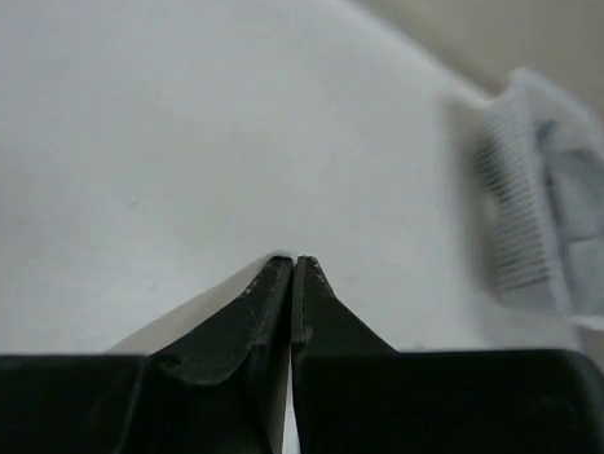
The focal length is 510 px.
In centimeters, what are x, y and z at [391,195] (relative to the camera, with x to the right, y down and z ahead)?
(10.3, -3.6, 58.2)

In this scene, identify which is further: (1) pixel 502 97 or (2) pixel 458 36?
(2) pixel 458 36

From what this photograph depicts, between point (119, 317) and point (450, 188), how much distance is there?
463 millimetres

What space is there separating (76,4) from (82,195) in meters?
0.16

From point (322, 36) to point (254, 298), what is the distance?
537 mm

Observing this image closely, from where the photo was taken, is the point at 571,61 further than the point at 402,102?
Yes

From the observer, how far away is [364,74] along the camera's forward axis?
24.24 inches

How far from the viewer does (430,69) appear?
28.25 inches

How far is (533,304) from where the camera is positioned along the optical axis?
2.030ft

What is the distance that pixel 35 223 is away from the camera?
0.34 metres

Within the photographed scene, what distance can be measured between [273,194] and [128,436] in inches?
17.58

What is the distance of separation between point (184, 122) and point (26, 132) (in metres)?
0.13

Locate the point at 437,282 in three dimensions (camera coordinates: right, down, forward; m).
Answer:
(0.160, 0.065, 0.593)

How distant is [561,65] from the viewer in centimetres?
76.8

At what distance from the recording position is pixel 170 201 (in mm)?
407

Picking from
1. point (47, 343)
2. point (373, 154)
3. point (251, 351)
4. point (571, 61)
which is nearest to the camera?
point (251, 351)

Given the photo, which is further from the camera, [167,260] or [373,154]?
[373,154]

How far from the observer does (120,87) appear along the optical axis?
406 mm

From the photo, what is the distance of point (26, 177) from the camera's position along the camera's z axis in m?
0.34

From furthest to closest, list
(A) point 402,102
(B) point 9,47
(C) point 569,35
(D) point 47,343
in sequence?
1. (C) point 569,35
2. (A) point 402,102
3. (B) point 9,47
4. (D) point 47,343

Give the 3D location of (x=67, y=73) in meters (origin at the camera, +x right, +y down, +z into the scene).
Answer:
(-0.179, -0.118, 0.382)

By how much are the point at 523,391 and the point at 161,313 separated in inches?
14.56

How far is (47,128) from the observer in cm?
36.1
